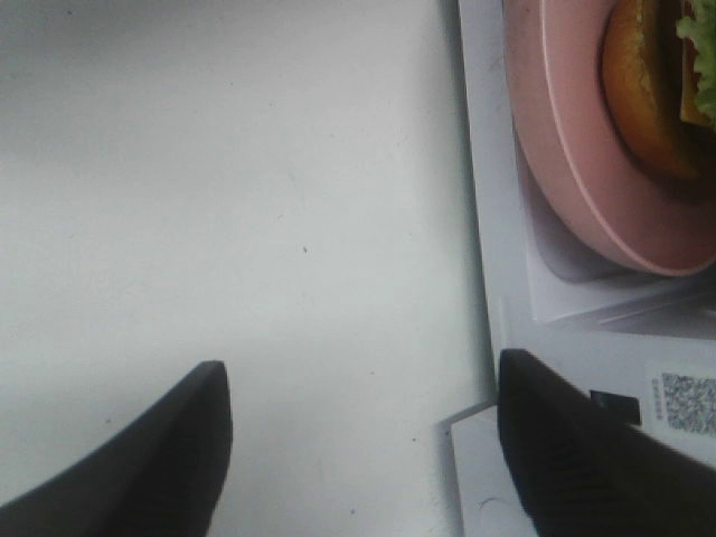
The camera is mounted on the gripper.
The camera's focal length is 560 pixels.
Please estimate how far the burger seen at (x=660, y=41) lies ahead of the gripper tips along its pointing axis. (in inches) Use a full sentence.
Only counting the approach direction, the burger seen at (x=660, y=41) is forward of the fingertip plane by 8 inches.
